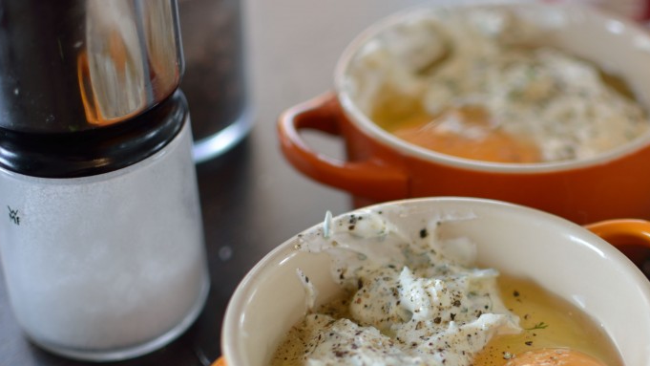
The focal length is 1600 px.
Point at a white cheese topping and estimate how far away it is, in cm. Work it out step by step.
Position in the image: (502, 82)
Edge pixels: (365, 50), (649, 126)
Size in the image = √((649 - 365)² + (126 - 50)²) = 294 px
Actual size ≈ 9.3 cm
Distance from the camera = focal length × actual size / size in the image = 1600 × 9.3 / 294 = 50.6 cm
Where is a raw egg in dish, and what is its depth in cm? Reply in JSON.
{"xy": [438, 354], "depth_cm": 38.3}
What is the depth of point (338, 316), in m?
0.403
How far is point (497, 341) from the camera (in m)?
0.399
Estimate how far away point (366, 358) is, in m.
0.374
